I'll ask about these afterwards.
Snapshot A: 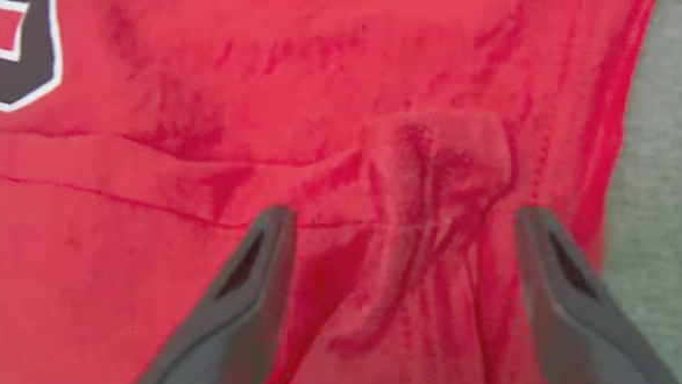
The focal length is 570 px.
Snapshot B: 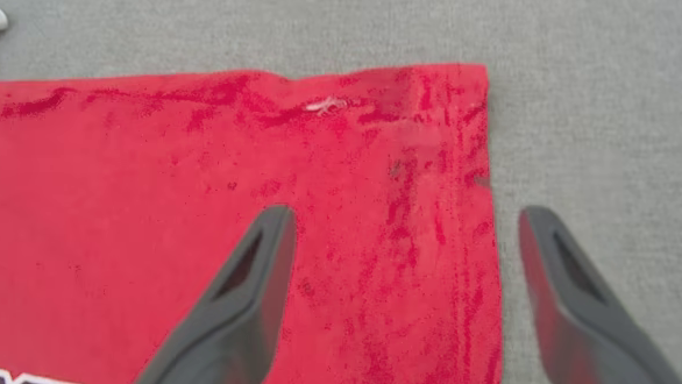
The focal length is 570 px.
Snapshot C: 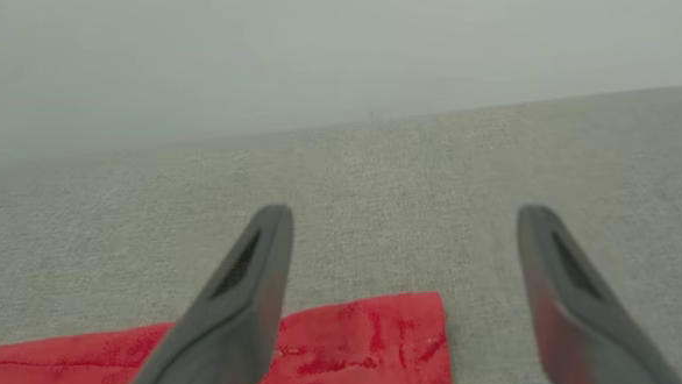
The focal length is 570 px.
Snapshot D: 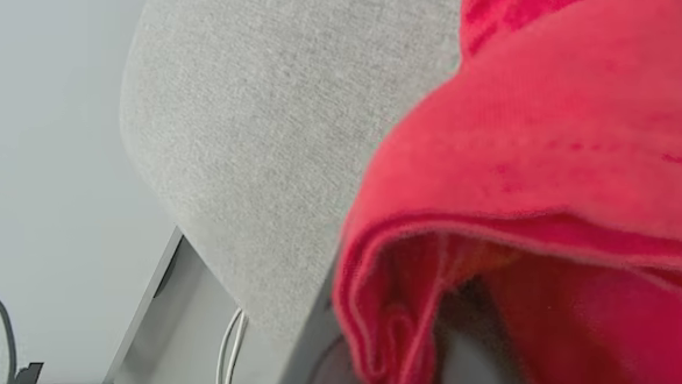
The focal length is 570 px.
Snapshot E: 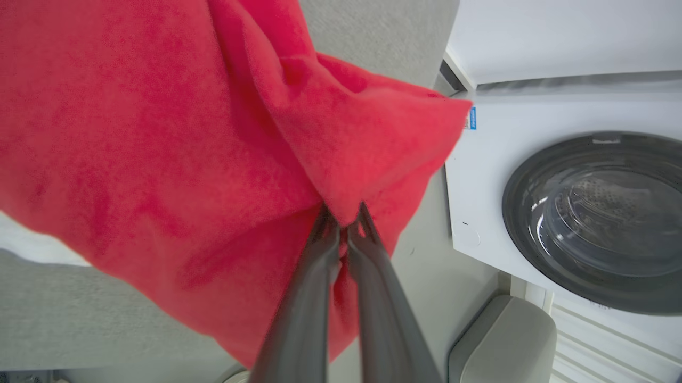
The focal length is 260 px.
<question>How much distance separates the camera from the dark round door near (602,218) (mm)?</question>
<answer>About 650 mm.</answer>
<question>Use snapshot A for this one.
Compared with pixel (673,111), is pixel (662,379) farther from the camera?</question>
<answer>Nope</answer>
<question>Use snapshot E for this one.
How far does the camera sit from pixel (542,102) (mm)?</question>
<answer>It's about 630 mm away.</answer>
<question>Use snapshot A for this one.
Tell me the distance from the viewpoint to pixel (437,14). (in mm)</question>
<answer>Its depth is about 128 mm.</answer>
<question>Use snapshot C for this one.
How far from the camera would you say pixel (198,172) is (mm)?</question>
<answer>387 mm from the camera.</answer>
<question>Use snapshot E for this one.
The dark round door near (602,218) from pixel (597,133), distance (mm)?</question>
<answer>Estimated: 238 mm.</answer>
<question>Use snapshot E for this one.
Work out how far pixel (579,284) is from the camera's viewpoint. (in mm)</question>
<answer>Somewhere near 663 mm.</answer>
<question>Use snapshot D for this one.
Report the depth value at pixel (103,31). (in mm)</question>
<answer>Its depth is about 694 mm.</answer>
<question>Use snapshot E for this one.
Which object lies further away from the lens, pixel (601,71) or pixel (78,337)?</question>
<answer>Pixel (601,71) is more distant.</answer>
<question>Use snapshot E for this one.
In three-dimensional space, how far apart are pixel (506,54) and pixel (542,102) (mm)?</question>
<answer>It comes to 153 mm.</answer>
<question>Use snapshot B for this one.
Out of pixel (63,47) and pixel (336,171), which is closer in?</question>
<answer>Pixel (336,171).</answer>
